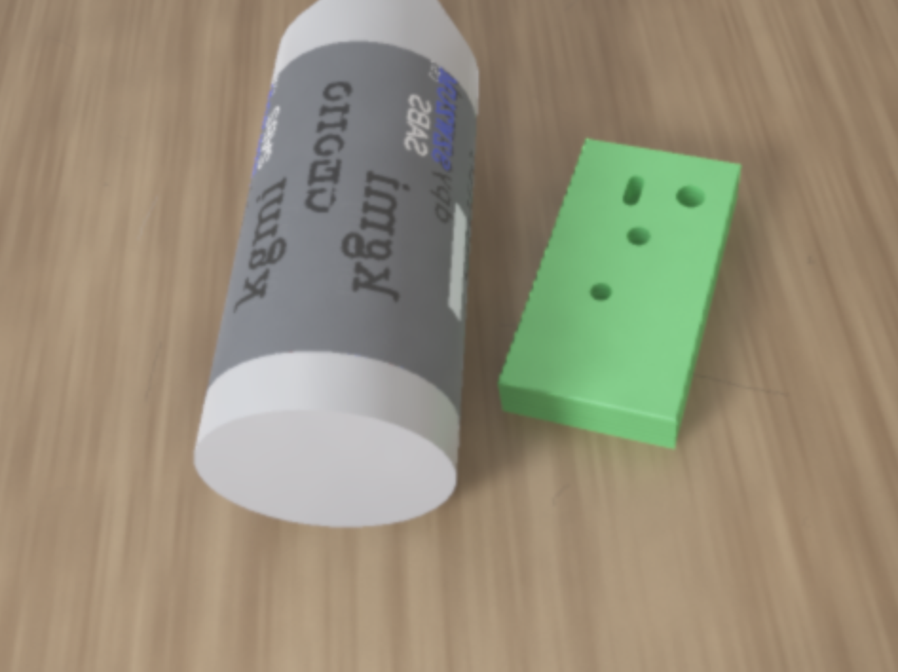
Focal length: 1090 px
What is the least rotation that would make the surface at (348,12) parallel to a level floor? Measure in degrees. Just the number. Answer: 5
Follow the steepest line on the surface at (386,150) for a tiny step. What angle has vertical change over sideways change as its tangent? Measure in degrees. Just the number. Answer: 25
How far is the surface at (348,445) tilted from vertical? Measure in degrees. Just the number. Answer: 0
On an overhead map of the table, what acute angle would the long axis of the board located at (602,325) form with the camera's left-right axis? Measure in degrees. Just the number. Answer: 71
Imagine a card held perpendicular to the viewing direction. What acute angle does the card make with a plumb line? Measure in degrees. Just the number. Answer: 55
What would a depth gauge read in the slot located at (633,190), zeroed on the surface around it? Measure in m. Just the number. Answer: 0.01
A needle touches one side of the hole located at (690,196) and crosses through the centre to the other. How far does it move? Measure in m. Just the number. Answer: 0.01
